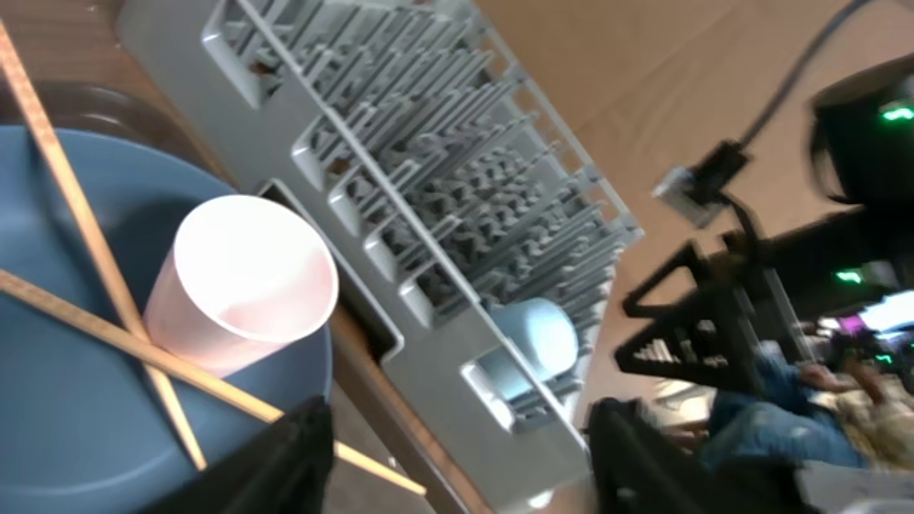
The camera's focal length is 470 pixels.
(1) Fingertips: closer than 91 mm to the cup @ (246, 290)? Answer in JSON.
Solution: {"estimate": false}
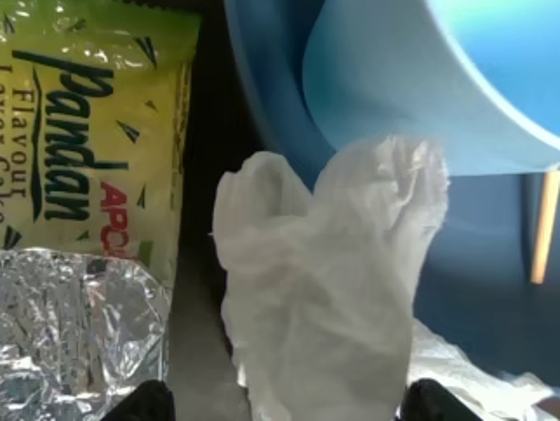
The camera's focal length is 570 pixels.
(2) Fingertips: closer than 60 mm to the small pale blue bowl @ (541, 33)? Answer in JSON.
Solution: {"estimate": false}
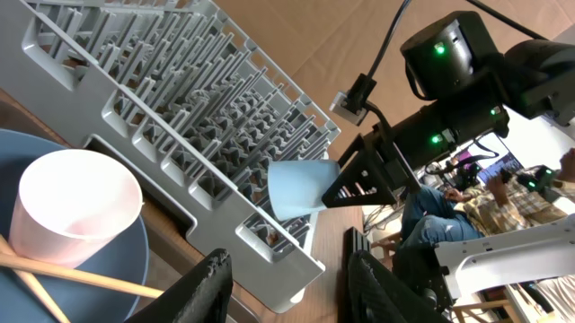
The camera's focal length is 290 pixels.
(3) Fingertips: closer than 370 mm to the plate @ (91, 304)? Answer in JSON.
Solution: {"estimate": true}
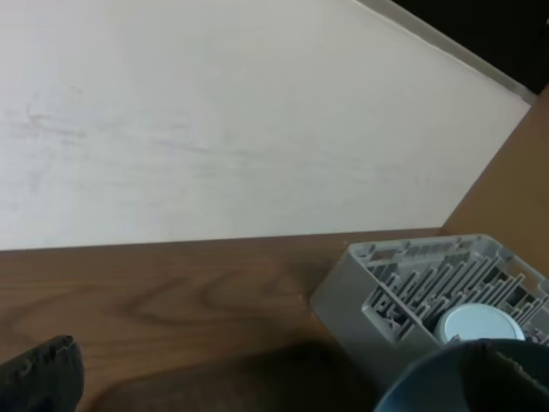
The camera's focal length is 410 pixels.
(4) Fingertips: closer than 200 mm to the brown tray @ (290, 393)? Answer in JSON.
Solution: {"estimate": false}
